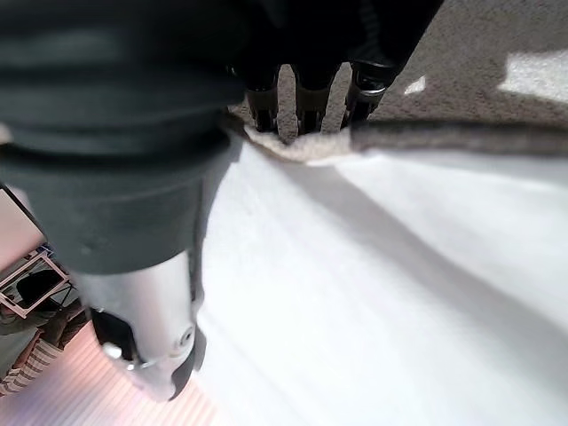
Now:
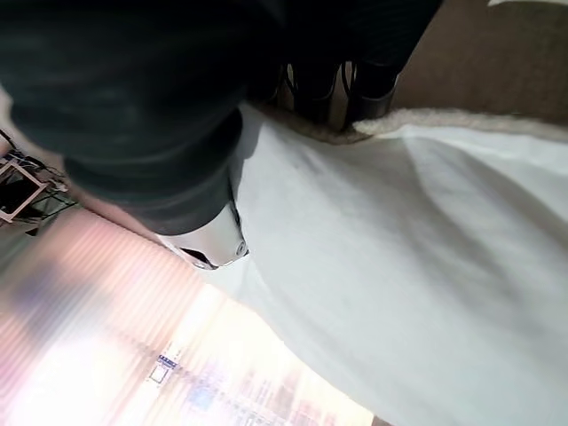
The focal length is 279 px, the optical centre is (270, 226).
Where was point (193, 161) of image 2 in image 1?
moved
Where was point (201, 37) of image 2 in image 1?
out of view
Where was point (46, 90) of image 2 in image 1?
on the gripper
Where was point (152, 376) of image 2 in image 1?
out of view
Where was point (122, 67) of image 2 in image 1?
out of view
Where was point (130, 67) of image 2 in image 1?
out of view
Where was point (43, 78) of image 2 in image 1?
on the gripper
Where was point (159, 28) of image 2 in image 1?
on the gripper
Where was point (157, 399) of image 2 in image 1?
out of view
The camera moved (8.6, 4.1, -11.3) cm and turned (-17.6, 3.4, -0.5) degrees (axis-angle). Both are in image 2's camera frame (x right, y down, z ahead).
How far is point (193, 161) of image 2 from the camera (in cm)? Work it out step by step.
In image 1: it moved, so can't triangulate
Estimated depth ≈ 9.0 cm
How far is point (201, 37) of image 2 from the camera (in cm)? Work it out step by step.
In image 1: out of view, so can't triangulate
Estimated depth ≈ 6.8 cm
